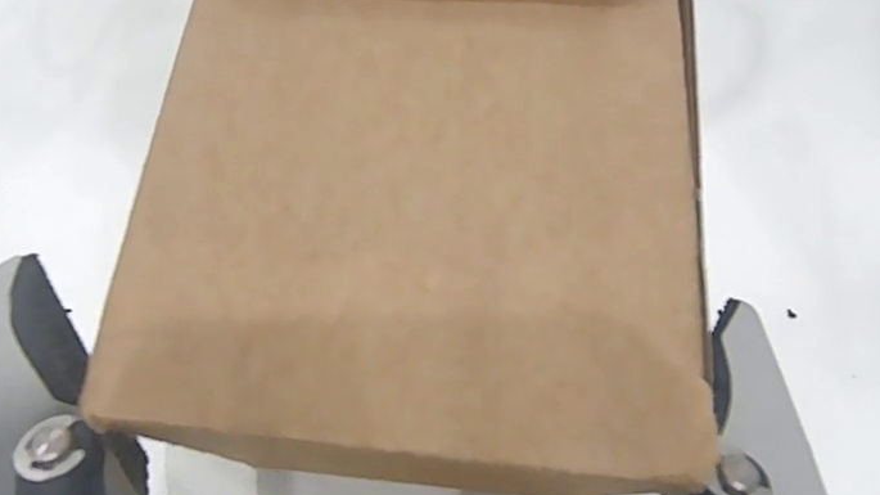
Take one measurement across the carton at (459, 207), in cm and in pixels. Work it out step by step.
Physical size: about 7.8 cm
Opposite edges: (134, 202), (700, 211)
Apparent size = sqrt((700 - 134)^2 + (211 - 202)^2) = 566 px
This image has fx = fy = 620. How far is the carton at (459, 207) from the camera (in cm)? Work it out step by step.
Distance from the camera = focal length * physical size / apparent size = 620 * 7.8 / 566 = 8.5 cm
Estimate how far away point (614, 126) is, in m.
0.088
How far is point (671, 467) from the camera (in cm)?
7.1
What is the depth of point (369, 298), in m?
0.078
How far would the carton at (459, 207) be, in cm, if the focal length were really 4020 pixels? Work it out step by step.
Distance from the camera = focal length * physical size / apparent size = 4020 * 7.8 / 566 = 55.4 cm
